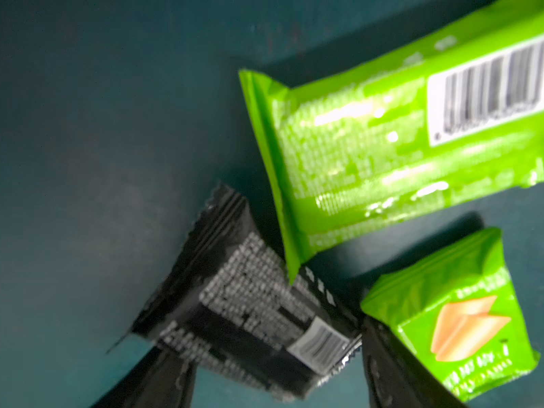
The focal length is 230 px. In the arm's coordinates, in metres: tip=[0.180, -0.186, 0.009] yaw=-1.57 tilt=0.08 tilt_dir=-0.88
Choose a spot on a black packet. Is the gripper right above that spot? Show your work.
Black packet: at (250, 317)
Where the gripper would land: (280, 326)
Error right in the image ≈ -0.010 m
Error up in the image ≈ 0.025 m
Image right, in the arm's axes = (cos(yaw), sin(yaw)) = (cos(-1.57), sin(-1.57)) = (0.001, -1.000)
Image up, in the arm's axes = (-sin(yaw), cos(yaw)) = (1.000, 0.001)
Move = error right × image right + error up × image up = -0.010 × (0.001, -1.000) + 0.025 × (1.000, 0.001) = (0.025, 0.010) m
Target = tip + move = (0.180, -0.186) + (0.025, 0.010) = (0.205, -0.176) m
Distance to move = √(0.025² + 0.010²) = 0.027 m
Lined up (within 0.02 m)? 0.027 ≥ 0.02, so no
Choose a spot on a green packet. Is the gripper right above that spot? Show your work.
Green packet: at (382, 141)
Where the gripper would land: (280, 326)
Error right in the image ≈ 0.023 m
Error up in the image ≈ 0.074 m
Image right, in the arm's axes = (cos(yaw), sin(yaw)) = (cos(-1.57), sin(-1.57)) = (0.001, -1.000)
Image up, in the arm's axes = (-sin(yaw), cos(yaw)) = (1.000, 0.001)
Move = error right × image right + error up × image up = 0.023 × (0.001, -1.000) + 0.074 × (1.000, 0.001) = (0.074, -0.023) m
Target = tip + move = (0.180, -0.186) + (0.074, -0.023) = (0.254, -0.209) m
Distance to move = √(0.074² + (-0.023)²) = 0.077 m
Lined up (within 0.02 m)? 0.077 ≥ 0.02, so no
